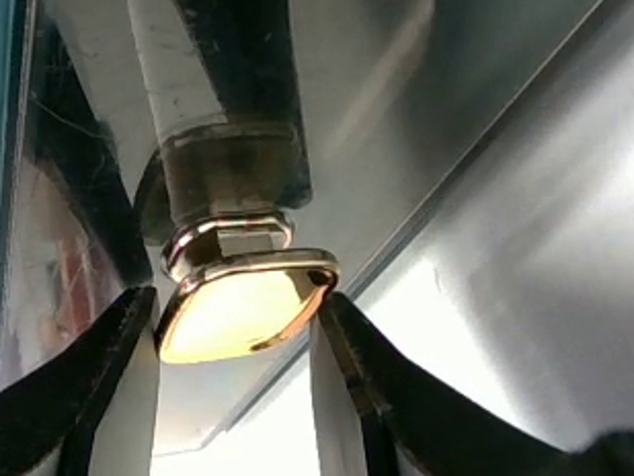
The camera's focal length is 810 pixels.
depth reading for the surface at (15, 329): 15.9 centimeters
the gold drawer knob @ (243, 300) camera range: 13.1 centimeters
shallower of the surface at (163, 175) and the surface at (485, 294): the surface at (163, 175)
